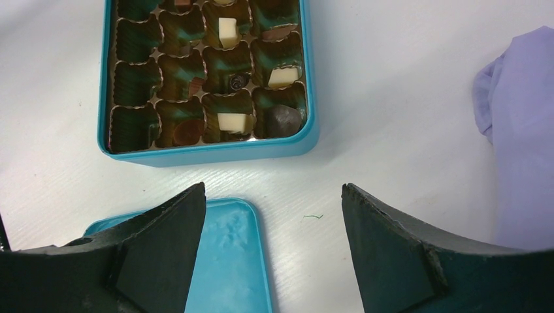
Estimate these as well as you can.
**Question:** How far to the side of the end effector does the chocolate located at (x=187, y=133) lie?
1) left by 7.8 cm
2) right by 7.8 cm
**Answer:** 1

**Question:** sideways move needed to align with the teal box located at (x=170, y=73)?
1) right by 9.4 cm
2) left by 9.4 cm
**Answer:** 2

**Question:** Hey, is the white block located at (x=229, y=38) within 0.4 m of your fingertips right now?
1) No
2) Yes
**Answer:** 2

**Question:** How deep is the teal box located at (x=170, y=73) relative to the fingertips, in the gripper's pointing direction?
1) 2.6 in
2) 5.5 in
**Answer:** 2

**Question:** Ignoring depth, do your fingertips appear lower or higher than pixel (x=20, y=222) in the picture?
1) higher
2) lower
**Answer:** 1

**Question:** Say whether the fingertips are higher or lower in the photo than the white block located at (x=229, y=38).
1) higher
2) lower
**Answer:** 2

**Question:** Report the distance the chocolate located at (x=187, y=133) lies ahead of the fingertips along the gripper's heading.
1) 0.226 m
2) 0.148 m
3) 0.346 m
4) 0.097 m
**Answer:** 4

